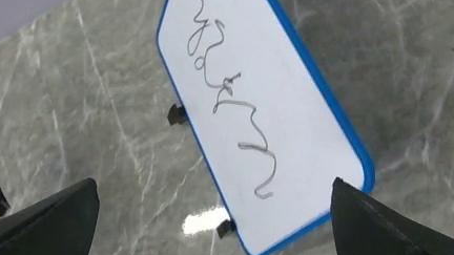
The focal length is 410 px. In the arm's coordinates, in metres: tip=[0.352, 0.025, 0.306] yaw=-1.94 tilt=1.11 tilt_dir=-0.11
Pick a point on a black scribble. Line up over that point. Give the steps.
Black scribble: pixel (224, 86)
Going straight down, the gripper lands at: (360, 202)
Gap right in the image ~ -0.104 m
Gap up in the image ~ 0.109 m
Image right, in the arm's axes = (cos(yaw), sin(yaw)) = (cos(-1.94), sin(-1.94)) = (-0.361, -0.933)
Image up, in the arm's axes = (-sin(yaw), cos(yaw)) = (0.933, -0.361)
Move = gap right * image right + gap up * image up = -0.104 * (-0.361, -0.933) + 0.109 * (0.933, -0.361) = (0.139, 0.058) m
Target = tip + move = (0.352, 0.025) + (0.139, 0.058) = (0.491, 0.083) m
Length of the move = sqrt(0.139**2 + 0.058**2) = 0.151 m
Lined up already (within 0.02 m)? 0.151 >= 0.02, so no
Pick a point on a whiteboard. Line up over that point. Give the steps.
Whiteboard: pixel (275, 136)
Going straight down, the gripper lands at: (360, 202)
Gap right in the image ~ -0.045 m
Gap up in the image ~ 0.051 m
Image right, in the arm's axes = (cos(yaw), sin(yaw)) = (cos(-1.94), sin(-1.94)) = (-0.361, -0.933)
Image up, in the arm's axes = (-sin(yaw), cos(yaw)) = (0.933, -0.361)
Move = gap right * image right + gap up * image up = -0.045 * (-0.361, -0.933) + 0.051 * (0.933, -0.361) = (0.064, 0.024) m
Target = tip + move = (0.352, 0.025) + (0.064, 0.024) = (0.416, 0.049) m
Length of the move = sqrt(0.064**2 + 0.024**2) = 0.068 m
Lined up already (within 0.02 m)? 0.068 >= 0.02, so no
